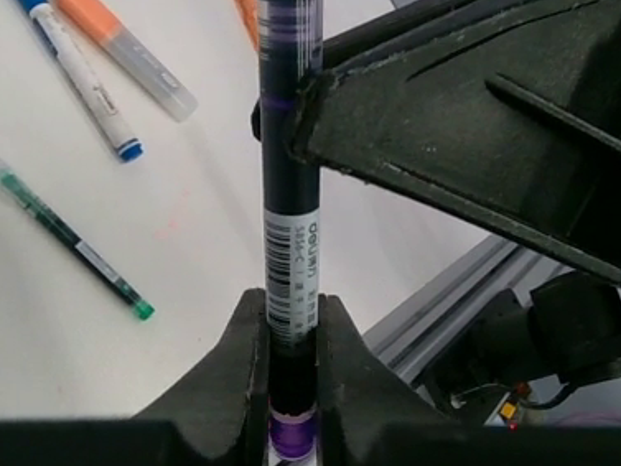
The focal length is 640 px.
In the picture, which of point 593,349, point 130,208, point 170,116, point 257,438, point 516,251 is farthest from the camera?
point 516,251

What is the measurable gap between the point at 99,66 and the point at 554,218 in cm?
37.4

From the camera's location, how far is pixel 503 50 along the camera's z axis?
4.20 inches

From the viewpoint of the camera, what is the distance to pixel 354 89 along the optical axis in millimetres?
96

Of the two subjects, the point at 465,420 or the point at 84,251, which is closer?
the point at 84,251

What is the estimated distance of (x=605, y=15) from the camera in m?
0.11

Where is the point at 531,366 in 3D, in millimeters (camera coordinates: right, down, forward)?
(187, 113, 544)

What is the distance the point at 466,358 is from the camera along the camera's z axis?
0.56 meters

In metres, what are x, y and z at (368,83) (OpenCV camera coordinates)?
(0.009, -0.022, 0.096)

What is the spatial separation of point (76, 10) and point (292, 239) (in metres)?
0.38

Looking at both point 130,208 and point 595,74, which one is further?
point 130,208

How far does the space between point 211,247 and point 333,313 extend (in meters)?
0.32

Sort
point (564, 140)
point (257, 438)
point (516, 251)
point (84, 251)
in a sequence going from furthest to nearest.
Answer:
point (516, 251), point (84, 251), point (564, 140), point (257, 438)

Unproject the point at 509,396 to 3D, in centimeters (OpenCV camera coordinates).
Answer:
(18.7, 15.3, 60.1)

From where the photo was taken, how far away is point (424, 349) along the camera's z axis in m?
0.54

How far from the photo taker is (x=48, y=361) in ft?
1.08

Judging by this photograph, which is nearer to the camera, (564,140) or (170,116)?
(564,140)

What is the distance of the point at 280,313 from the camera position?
119 millimetres

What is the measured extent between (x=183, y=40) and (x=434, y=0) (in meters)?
0.41

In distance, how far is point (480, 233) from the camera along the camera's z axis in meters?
0.70

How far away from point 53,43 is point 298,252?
0.35 m

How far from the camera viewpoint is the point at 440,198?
0.11 m
